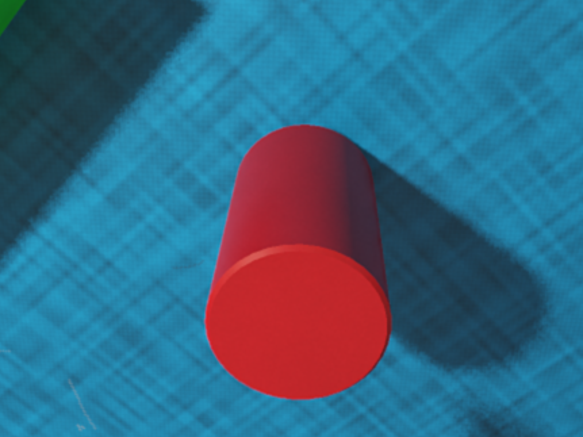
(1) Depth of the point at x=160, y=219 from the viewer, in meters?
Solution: The depth is 0.258 m.
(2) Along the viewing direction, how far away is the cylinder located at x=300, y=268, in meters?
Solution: That's 0.177 m.
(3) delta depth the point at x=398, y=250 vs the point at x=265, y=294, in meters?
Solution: That's about 0.080 m.
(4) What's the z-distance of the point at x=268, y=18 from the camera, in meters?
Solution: Roughly 0.228 m from the viewpoint.
